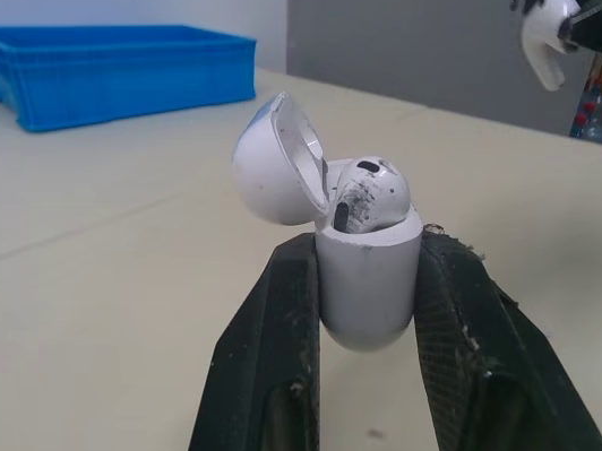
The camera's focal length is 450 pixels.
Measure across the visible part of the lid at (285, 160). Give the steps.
True size ≈ 1.9 cm
Edges: (234, 181), (320, 147)
Size in the image = √((320 - 234)² + (181 - 147)²) = 92 px
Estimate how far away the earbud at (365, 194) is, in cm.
8.4
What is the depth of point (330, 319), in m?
0.08
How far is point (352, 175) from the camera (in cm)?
8.1
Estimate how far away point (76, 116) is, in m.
0.48
